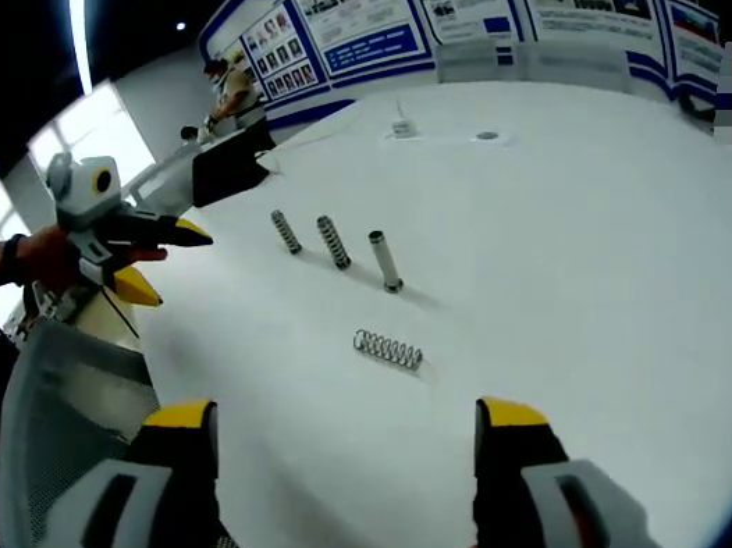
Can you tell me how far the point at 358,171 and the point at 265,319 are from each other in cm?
30.4

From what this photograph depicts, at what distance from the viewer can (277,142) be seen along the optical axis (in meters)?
3.77

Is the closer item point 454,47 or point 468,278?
point 468,278

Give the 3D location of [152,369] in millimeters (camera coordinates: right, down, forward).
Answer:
(-254, 118, 269)

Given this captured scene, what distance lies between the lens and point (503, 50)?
55.18 inches

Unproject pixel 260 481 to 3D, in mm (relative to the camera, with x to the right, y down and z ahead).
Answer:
(-69, 144, 154)

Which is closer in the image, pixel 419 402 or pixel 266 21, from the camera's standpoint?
pixel 419 402

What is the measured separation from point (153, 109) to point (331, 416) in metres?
4.86

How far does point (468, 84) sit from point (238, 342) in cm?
104.2

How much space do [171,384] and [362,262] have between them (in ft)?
0.80

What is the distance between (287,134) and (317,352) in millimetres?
3939

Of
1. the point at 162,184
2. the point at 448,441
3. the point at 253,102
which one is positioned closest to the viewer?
the point at 448,441

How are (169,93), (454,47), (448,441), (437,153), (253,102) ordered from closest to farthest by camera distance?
1. (448,441)
2. (437,153)
3. (454,47)
4. (253,102)
5. (169,93)

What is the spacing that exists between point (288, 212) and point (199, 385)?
294mm

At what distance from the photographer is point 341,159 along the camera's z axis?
54.9 cm

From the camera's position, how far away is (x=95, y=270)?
16.5 cm

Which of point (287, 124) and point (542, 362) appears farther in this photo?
point (287, 124)

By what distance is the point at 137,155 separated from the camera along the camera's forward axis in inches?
117.93

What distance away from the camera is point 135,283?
185 millimetres

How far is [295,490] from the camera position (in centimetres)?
14.7

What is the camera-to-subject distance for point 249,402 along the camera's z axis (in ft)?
0.68

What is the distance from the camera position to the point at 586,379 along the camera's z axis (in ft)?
0.46

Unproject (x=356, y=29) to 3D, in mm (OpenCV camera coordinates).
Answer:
(-37, -2091, 1867)
